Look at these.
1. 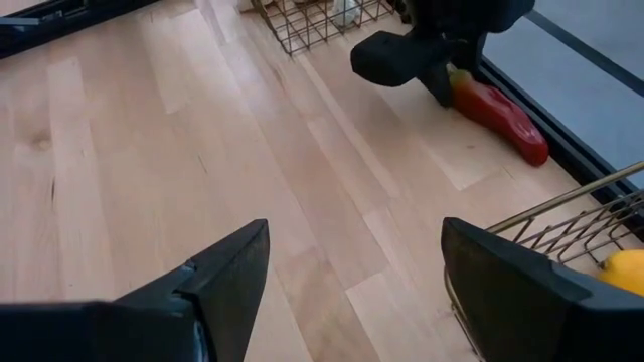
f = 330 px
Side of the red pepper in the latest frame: right.
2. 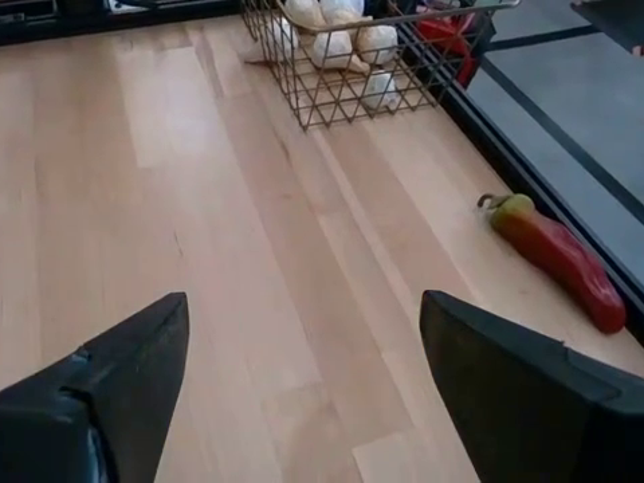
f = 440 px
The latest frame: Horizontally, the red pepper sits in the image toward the right.
